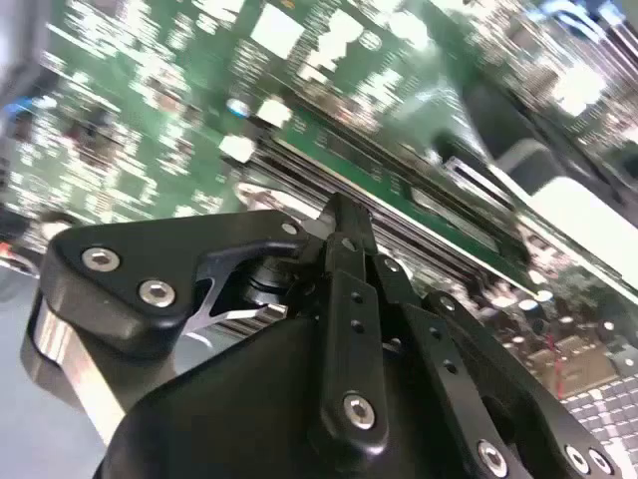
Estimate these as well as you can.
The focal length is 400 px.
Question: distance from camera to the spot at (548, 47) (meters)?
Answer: About 0.134 m

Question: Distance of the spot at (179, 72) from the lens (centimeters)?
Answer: About 14.8 cm

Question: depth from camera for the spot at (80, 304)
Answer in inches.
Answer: About 2.7 in

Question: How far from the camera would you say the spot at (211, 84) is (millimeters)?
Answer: About 149 mm

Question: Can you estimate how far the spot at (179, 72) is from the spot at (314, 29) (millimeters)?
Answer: About 53 mm

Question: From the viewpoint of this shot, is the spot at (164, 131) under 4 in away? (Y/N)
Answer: N

